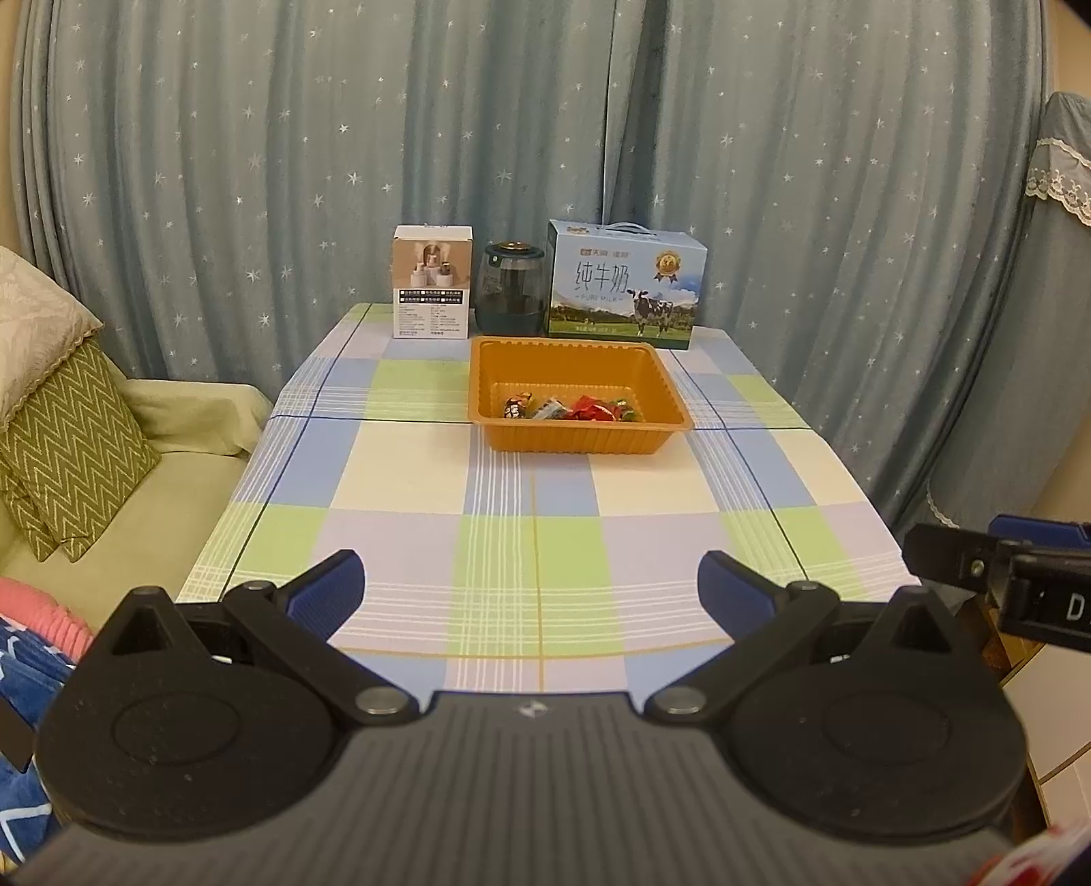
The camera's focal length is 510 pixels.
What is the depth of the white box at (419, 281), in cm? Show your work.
Physical span: about 13.1 cm
Opposite edges: (392, 281), (469, 281)
Span in pixels = 469 - 392 = 77 px
Distance = focal length * physical span / span in pixels = 510 * 13.1 / 77 = 86.8 cm
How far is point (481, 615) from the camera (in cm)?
42.5
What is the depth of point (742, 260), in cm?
103.3
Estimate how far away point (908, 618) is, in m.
0.070
